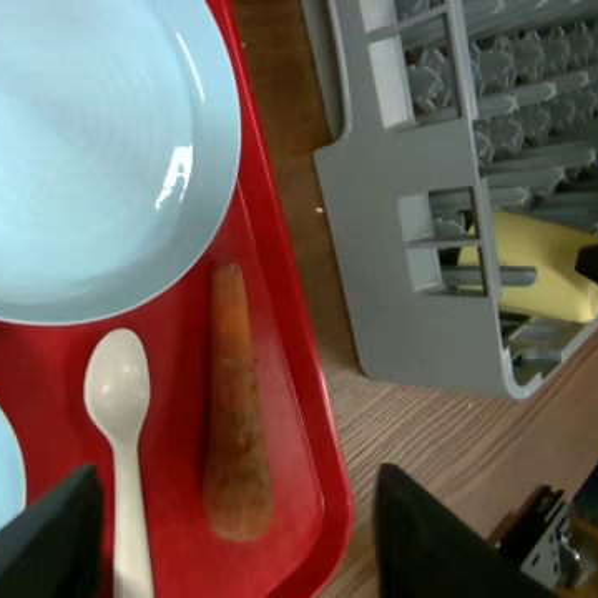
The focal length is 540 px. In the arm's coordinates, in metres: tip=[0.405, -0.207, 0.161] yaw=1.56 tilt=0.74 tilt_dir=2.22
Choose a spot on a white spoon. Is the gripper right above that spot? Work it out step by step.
White spoon: at (118, 374)
Going straight down, the gripper lands at: (11, 365)
Gap right in the image ≈ 0.046 m
Gap up in the image ≈ -0.007 m
Image right, in the arm's axes = (cos(yaw), sin(yaw)) = (cos(1.56), sin(1.56)) = (0.011, 1.000)
Image up, in the arm's axes = (-sin(yaw), cos(yaw)) = (-1.000, 0.011)
Move = gap right · image right + gap up · image up = 0.046 · (0.011, 1.000) + (-0.007) · (-1.000, 0.011) = (0.008, 0.046) m
Goal = tip + move = (0.405, -0.207) + (0.008, 0.046) = (0.413, -0.161) m
Length of the move = √(0.008² + 0.046²) = 0.047 m
Lined up (within 0.02 m)? 0.047 ≥ 0.02, so no
